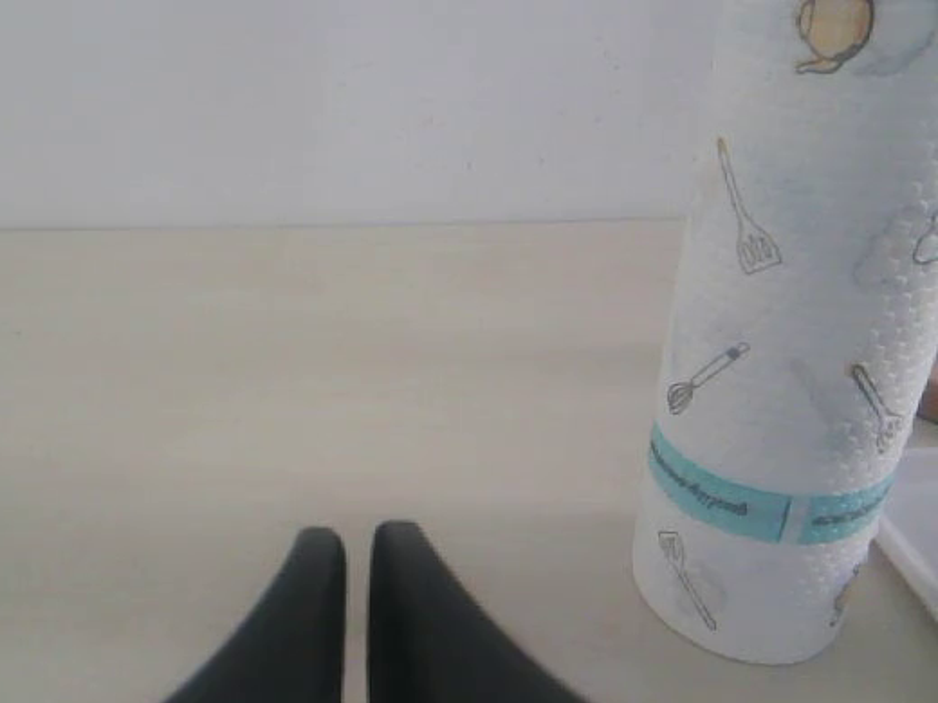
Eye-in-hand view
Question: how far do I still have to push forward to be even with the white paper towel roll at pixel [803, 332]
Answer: 15.1 cm

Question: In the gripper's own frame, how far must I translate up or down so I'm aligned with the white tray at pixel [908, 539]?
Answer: down 12.0 cm

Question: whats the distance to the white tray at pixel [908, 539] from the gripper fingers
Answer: 35.1 cm

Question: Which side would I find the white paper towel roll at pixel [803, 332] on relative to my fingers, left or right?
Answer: right

